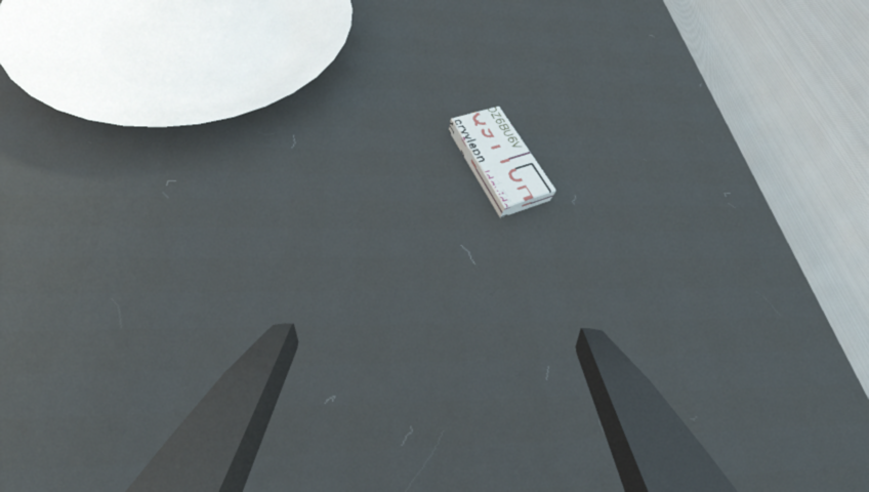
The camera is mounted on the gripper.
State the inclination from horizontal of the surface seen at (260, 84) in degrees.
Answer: 21 degrees
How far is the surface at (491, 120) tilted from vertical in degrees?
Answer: 90 degrees
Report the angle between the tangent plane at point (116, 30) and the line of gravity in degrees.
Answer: 90 degrees
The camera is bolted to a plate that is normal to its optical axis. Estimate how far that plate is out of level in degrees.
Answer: 29 degrees
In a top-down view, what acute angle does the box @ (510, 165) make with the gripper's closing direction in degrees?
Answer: 65 degrees
